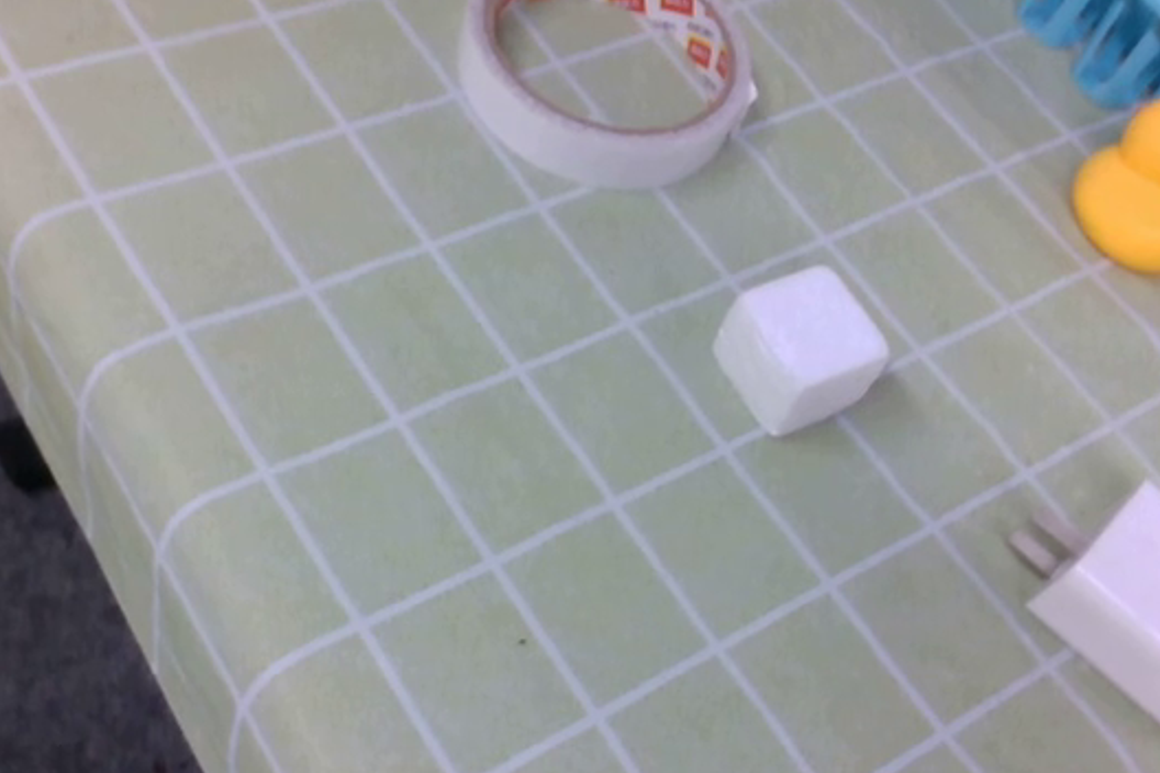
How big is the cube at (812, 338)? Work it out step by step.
Physical size ≈ 4.2 cm
Edges: (736, 389), (860, 306)
Size in pixels = √((860 − 736)² + (389 − 306)²) = 149 px
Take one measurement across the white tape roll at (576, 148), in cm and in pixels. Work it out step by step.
Physical size ≈ 9.5 cm
Edges: (462, 80), (750, 80)
Size in pixels = 750 − 462 = 288 px
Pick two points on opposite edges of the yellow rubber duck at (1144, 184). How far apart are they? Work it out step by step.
Physical size ≈ 5.4 cm
Edges: (1139, 270), (1150, 103)
Size in pixels = √((1150 − 1139)² + (270 − 103)²) = 167 px
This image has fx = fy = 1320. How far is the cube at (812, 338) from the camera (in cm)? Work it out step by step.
Distance from the camera = focal length × physical size / size in pixels = 1320 × 4.2 / 149 = 37.2 cm
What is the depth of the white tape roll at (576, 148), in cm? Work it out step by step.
Distance from the camera = focal length × physical size / size in pixels = 1320 × 9.5 / 288 = 43.5 cm
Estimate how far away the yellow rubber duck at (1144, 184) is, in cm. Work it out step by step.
Distance from the camera = focal length × physical size / size in pixels = 1320 × 5.4 / 167 = 42.7 cm
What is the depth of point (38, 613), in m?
0.888
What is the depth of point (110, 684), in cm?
87.6
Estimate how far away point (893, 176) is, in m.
0.456
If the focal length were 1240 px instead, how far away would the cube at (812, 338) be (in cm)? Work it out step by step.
Distance from the camera = focal length × physical size / size in pixels = 1240 × 4.2 / 149 = 35.0 cm
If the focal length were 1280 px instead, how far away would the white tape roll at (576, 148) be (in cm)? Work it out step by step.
Distance from the camera = focal length × physical size / size in pixels = 1280 × 9.5 / 288 = 42.2 cm
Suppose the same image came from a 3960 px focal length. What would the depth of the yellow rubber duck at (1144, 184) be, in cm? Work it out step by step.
Distance from the camera = focal length × physical size / size in pixels = 3960 × 5.4 / 167 = 128.0 cm
